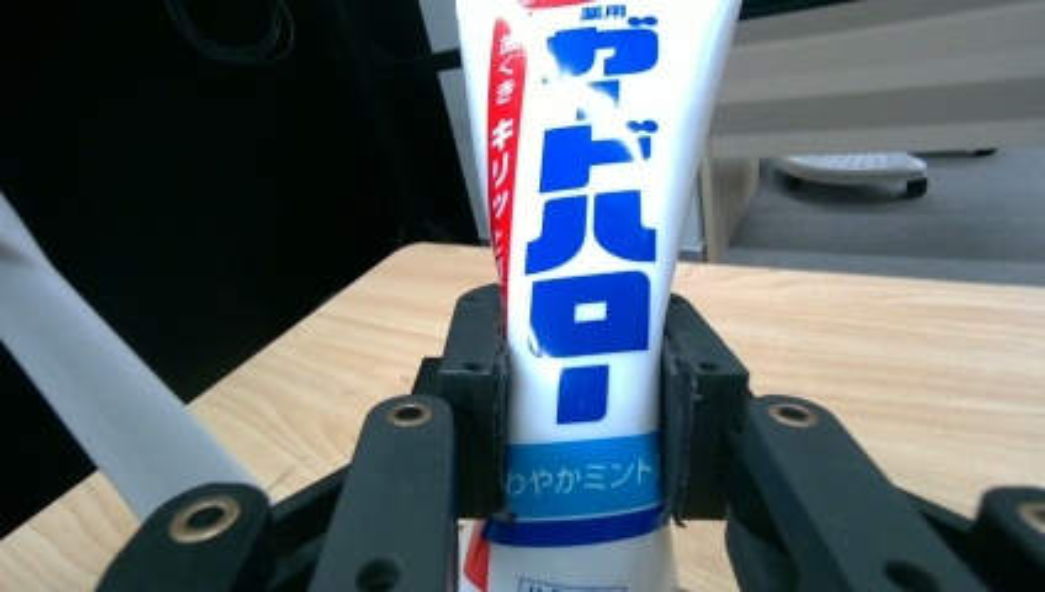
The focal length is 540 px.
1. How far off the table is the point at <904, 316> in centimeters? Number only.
0.0
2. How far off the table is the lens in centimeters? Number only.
21.5
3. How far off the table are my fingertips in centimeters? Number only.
15.0
